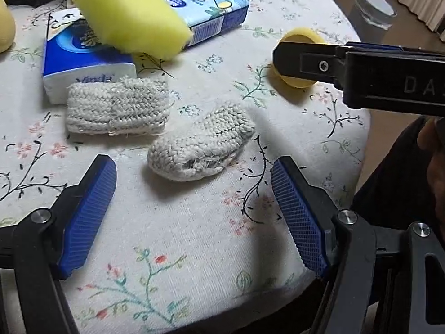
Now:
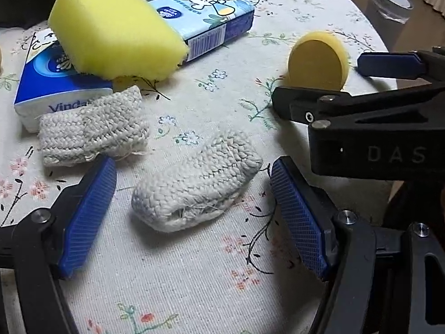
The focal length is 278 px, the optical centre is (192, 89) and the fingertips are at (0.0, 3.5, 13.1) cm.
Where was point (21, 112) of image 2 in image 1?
[48, 83]
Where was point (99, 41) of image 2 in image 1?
[122, 21]
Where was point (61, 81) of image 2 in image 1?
[86, 56]
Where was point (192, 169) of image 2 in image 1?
[199, 130]
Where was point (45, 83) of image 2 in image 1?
[71, 58]
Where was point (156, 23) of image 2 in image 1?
[167, 10]
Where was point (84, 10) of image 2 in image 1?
out of view
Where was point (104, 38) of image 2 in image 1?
[126, 19]
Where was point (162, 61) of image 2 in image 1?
[171, 43]
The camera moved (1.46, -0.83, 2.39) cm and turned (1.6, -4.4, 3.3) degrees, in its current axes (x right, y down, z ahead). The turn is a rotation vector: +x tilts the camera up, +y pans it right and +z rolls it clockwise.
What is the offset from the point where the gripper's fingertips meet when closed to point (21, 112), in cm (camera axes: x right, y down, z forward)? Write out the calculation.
In image 1: (48, 83)
Lens distortion: too large to triangulate
Estimated depth ≈ 11.8 cm
Right of the camera ≈ -8.4 cm
Down from the camera ≈ 1.1 cm
From the fingertips = (right, down, depth) - fingertips = (-8.4, 1.1, 11.8) - (0.0, 3.5, 13.1) = (-8.4, -2.4, -1.3) cm
Would the fingertips close on that exact spot? no
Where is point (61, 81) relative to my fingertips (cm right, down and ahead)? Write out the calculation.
In image 1: (86, 56)
Lens distortion: large, but it has little effect on this depth
Without the rotation = (86, 56) rotated by (-1.6, 4.4, -3.3) degrees = (109, 70)
Disparity in x = 109 - 61 = 48 px
Pixels from centre = 109 - 192 = -83 px
Depth = (focal length * move right - pixels from centre * move ahead) / disparity = (278 * 1.46 - (-83) * 2.39) / 48 = (405.88 - (-198.37)) / 48 = 604.25 / 48 = 12.6 cm
Right of the camera ≈ -6.4 cm
Down from the camera ≈ -0.4 cm
From the fingertips = (right, down, depth) - fingertips = (-6.4, -0.4, 12.6) - (0.0, 3.5, 13.1) = (-6.4, -3.9, -0.5) cm
Would the fingertips close on that exact spot? no
